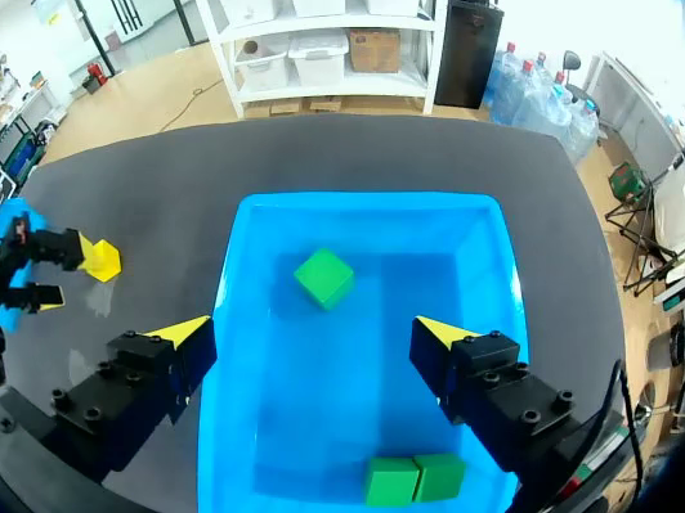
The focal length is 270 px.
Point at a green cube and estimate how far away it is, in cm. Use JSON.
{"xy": [323, 274], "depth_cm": 18.4}
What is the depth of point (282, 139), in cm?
30.1
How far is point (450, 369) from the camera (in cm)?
8.0
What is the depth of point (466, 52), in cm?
104.2
